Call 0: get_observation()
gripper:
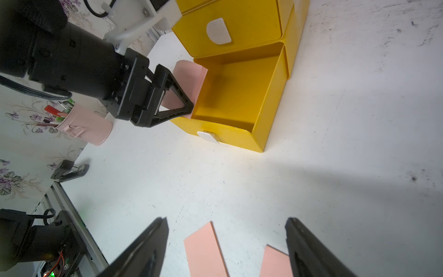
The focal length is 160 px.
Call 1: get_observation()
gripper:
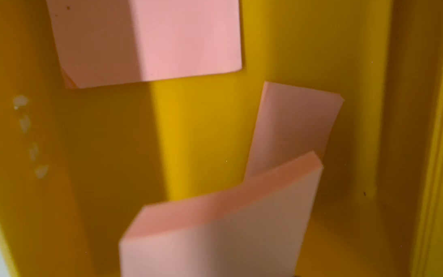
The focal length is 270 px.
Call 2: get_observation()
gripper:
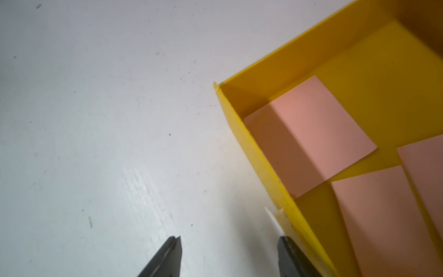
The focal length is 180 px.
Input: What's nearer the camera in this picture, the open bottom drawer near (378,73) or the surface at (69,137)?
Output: The open bottom drawer near (378,73)
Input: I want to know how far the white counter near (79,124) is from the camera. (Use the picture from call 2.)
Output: 0.19 m
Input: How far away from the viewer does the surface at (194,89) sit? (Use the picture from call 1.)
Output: 0.13 m
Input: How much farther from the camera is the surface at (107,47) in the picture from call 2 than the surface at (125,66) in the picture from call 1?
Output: 0.10 m
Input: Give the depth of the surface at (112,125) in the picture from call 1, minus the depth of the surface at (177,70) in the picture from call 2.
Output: -0.07 m
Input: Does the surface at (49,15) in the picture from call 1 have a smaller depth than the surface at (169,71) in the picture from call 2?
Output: Yes
